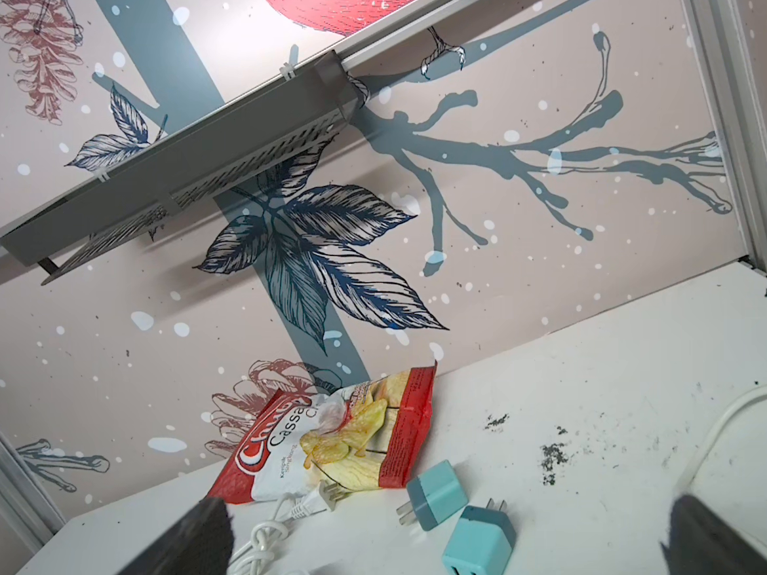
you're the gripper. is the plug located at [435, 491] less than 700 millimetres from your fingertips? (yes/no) Yes
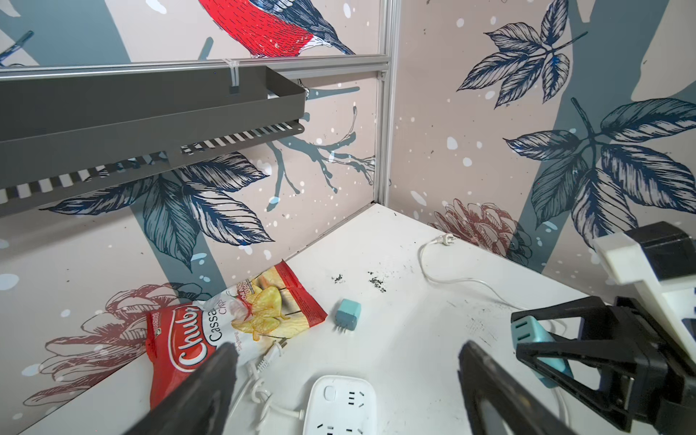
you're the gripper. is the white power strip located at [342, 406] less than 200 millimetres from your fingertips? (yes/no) No
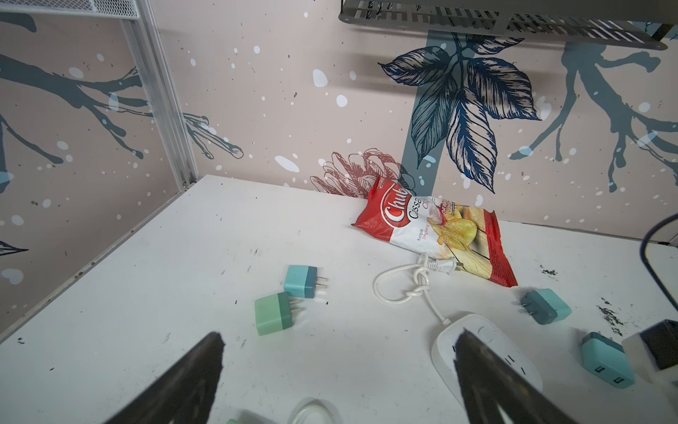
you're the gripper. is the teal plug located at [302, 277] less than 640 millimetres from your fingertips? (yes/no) Yes
